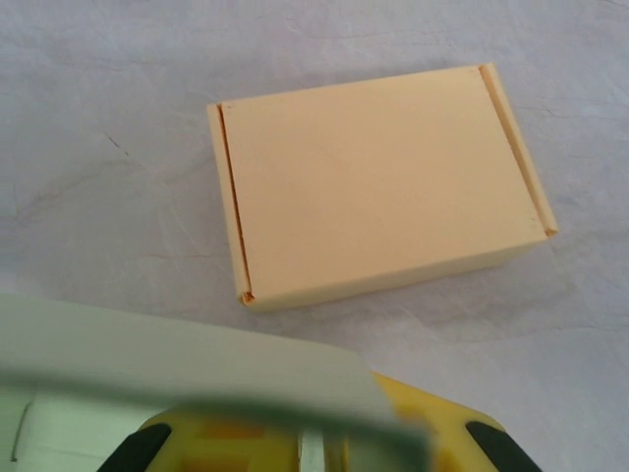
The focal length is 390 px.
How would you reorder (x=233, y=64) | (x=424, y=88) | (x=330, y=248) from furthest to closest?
(x=233, y=64) → (x=424, y=88) → (x=330, y=248)

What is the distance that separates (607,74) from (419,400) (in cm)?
29.8

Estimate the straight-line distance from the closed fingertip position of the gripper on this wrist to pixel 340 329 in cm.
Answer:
11.6

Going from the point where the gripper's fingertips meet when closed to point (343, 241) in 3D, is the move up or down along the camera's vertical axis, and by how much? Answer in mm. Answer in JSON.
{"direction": "up", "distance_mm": 33}

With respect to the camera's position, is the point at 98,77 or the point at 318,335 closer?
the point at 318,335

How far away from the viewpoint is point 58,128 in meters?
0.233

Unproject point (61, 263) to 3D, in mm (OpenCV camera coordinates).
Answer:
(-137, 14, 211)

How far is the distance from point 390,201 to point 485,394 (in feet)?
0.377

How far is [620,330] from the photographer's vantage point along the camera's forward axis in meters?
0.213

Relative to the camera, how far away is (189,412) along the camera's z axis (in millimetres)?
67

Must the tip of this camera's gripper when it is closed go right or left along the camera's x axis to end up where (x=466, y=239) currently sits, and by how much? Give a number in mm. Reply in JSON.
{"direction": "right", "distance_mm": 71}

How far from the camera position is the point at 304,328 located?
0.206 m

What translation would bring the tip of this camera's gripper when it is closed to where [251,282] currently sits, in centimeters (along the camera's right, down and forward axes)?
(-2.7, -1.5, 7.6)

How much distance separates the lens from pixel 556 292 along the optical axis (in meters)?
0.217

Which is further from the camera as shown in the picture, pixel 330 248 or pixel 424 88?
pixel 424 88

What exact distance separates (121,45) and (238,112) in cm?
12.3

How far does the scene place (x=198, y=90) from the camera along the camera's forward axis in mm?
243

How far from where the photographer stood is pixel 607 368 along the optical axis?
0.207 m

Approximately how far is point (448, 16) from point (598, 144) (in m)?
0.131

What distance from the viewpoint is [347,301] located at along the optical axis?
0.211 meters

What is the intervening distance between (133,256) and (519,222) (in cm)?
20.0

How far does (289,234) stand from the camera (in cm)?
17.5

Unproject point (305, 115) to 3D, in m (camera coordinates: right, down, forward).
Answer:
(-0.002, -0.061, 0.193)

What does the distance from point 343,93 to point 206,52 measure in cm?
11.1

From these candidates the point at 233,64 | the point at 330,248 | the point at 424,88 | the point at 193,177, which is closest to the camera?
the point at 330,248

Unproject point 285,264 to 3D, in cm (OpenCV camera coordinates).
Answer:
(-1.1, 1.2, 17.1)

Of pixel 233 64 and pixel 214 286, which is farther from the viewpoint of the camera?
pixel 233 64
